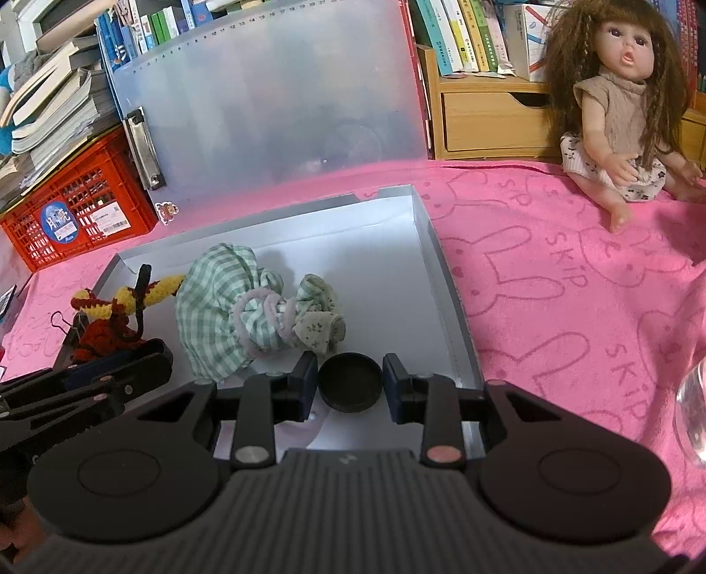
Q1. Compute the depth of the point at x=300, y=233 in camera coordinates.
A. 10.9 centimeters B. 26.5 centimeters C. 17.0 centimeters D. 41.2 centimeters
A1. B. 26.5 centimeters

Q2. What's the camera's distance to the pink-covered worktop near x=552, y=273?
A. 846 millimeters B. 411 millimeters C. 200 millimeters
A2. C. 200 millimeters

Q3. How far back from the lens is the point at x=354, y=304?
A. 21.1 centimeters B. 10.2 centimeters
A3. A. 21.1 centimeters

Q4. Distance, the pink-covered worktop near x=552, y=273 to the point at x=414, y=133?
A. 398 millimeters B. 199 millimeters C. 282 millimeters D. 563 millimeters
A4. B. 199 millimeters

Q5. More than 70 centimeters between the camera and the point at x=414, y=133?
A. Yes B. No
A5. B. No

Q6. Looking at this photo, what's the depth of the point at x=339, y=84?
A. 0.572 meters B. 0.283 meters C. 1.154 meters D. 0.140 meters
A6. B. 0.283 meters

